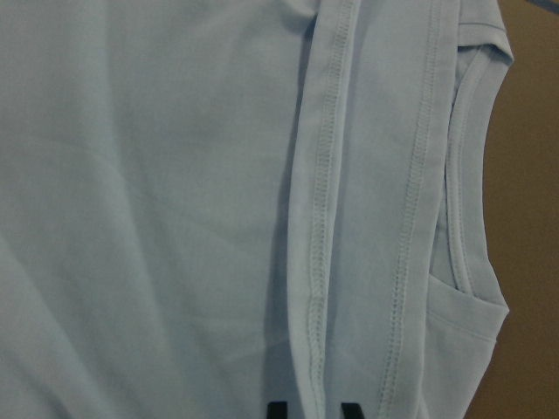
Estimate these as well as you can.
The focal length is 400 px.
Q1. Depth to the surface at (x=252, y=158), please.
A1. 20.5cm

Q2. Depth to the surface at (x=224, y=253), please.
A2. 18.9cm

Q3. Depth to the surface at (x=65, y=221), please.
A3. 17.7cm

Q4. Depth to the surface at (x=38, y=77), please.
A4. 19.1cm

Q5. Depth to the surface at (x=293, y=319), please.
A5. 18.8cm

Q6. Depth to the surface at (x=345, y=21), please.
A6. 24.0cm

